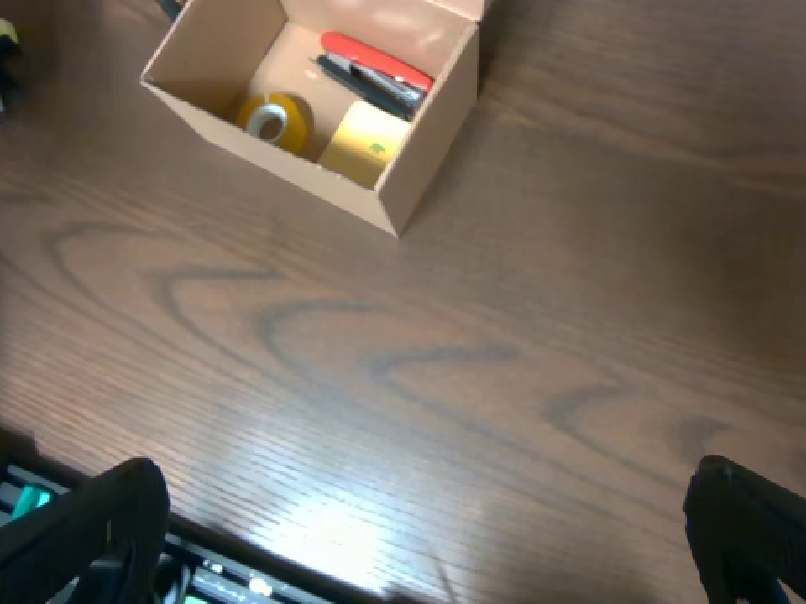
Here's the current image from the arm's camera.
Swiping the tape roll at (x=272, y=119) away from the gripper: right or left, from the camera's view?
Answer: left
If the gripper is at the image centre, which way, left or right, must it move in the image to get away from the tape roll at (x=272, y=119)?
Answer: right
